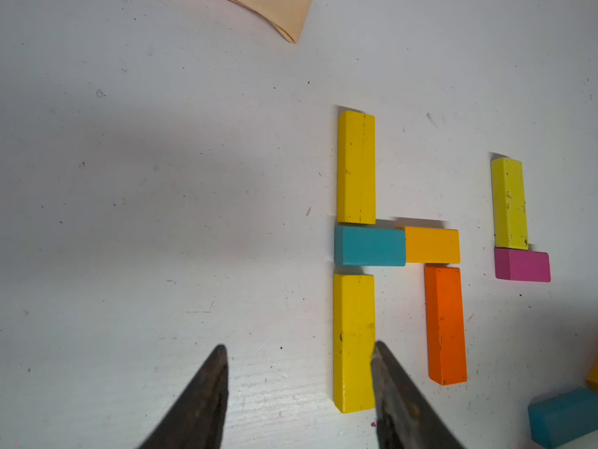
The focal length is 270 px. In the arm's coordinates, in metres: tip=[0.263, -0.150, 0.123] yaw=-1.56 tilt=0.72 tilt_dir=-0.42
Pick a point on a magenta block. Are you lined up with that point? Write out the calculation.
Magenta block: pixel (517, 264)
Where the gripper would land if lowered straight down: (244, 302)
Gap right in the image ≈ 0.266 m
Gap up in the image ≈ 0.020 m
Image right, in the arm's axes = (cos(yaw), sin(yaw)) = (cos(-1.56), sin(-1.56)) = (0.011, -1.000)
Image up, in the arm's axes = (-sin(yaw), cos(yaw)) = (1.000, 0.011)
Move = gap right * image right + gap up * image up = 0.266 * (0.011, -1.000) + 0.020 * (1.000, 0.011) = (0.023, -0.266) m
Target = tip + move = (0.263, -0.150) + (0.023, -0.266) = (0.286, -0.416) m
Length of the move = sqrt(0.023^2 + (-0.266)^2) = 0.267 m
Lined up (within 0.02 m)? 0.267 >= 0.02, so no
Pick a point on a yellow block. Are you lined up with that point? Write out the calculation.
Yellow block: pixel (354, 288)
Where the gripper would land if lowered straight down: (244, 302)
Gap right in the image ≈ 0.082 m
Gap up in the image ≈ 0.007 m
Image right, in the arm's axes = (cos(yaw), sin(yaw)) = (cos(-1.56), sin(-1.56)) = (0.011, -1.000)
Image up, in the arm's axes = (-sin(yaw), cos(yaw)) = (1.000, 0.011)
Move = gap right * image right + gap up * image up = 0.082 * (0.011, -1.000) + 0.007 * (1.000, 0.011) = (0.008, -0.082) m
Target = tip + move = (0.263, -0.150) + (0.008, -0.082) = (0.271, -0.232) m
Length of the move = sqrt(0.008^2 + (-0.082)^2) = 0.082 m
Lined up (within 0.02 m)? 0.082 >= 0.02, so no
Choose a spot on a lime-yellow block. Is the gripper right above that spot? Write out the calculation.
Lime-yellow block: pixel (509, 200)
Where the gripper would land if lowered straight down: (244, 302)
Gap right in the image ≈ 0.268 m
Gap up in the image ≈ 0.081 m
Image right, in the arm's axes = (cos(yaw), sin(yaw)) = (cos(-1.56), sin(-1.56)) = (0.011, -1.000)
Image up, in the arm's axes = (-sin(yaw), cos(yaw)) = (1.000, 0.011)
Move = gap right * image right + gap up * image up = 0.268 * (0.011, -1.000) + 0.081 * (1.000, 0.011) = (0.084, -0.267) m
Target = tip + move = (0.263, -0.150) + (0.084, -0.267) = (0.347, -0.417) m
Length of the move = sqrt(0.084^2 + (-0.267)^2) = 0.280 m
Lined up (within 0.02 m)? 0.280 >= 0.02, so no
